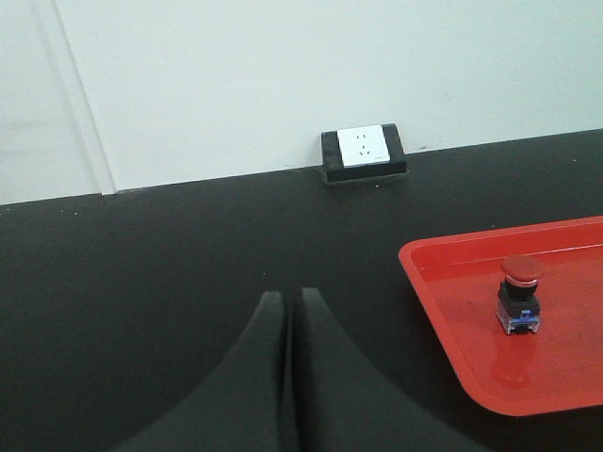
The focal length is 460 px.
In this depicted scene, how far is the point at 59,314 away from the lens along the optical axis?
592 millimetres

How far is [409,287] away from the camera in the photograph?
554mm

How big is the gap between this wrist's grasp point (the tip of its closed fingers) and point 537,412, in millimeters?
326

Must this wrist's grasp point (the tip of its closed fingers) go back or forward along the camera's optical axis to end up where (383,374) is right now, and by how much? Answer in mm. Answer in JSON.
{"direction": "forward", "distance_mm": 325}

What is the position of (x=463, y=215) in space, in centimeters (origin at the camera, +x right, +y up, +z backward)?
(25.4, -1.4, -69.3)

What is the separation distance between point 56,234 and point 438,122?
28.53 inches

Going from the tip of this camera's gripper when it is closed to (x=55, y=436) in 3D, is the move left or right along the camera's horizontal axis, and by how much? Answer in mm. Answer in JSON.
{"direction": "left", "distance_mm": 218}

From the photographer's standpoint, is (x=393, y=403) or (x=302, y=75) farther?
(x=302, y=75)

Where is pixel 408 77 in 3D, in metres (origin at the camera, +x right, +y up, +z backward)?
(0.215, 0.237, -0.861)

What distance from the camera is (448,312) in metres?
0.506

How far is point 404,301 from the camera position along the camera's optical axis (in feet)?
1.746

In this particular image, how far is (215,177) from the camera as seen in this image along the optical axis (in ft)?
3.053

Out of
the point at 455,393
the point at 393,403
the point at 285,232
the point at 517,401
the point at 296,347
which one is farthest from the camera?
the point at 285,232

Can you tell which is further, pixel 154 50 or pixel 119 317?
pixel 154 50

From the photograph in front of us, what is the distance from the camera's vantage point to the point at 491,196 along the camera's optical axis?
73.4cm

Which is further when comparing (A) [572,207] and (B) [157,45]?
(B) [157,45]

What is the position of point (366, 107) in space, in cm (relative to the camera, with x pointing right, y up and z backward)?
(14.2, 18.6, -88.3)

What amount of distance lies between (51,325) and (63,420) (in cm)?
16.2

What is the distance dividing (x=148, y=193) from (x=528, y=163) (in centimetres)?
70.0

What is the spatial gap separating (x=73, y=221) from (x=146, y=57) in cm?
31.8

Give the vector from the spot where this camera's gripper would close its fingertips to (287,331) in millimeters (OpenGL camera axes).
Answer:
(-3, -44, -152)

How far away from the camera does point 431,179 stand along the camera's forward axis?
0.810 meters

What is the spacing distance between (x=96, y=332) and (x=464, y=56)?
0.749 metres

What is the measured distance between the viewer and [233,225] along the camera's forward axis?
2.444 ft

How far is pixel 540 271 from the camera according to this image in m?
0.435

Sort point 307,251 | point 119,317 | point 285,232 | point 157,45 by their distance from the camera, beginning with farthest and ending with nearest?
point 157,45, point 285,232, point 307,251, point 119,317

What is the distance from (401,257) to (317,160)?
40.7 centimetres
